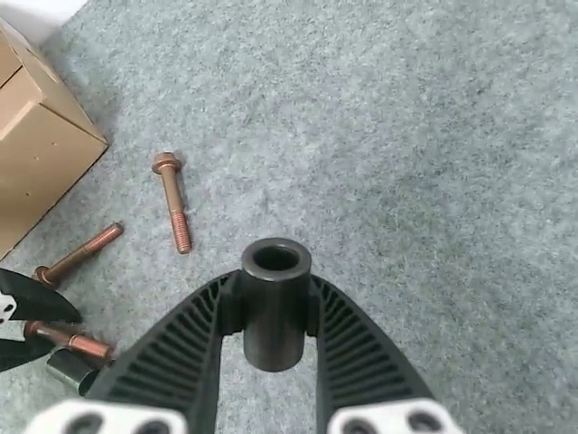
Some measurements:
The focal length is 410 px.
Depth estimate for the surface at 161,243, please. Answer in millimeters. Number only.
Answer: 288
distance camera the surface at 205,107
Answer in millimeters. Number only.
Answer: 315
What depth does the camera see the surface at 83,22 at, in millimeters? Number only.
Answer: 415
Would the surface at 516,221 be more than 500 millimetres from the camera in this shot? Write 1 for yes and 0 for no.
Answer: 0
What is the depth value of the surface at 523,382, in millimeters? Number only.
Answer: 189
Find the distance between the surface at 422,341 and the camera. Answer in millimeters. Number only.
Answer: 210
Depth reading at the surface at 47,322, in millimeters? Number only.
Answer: 286
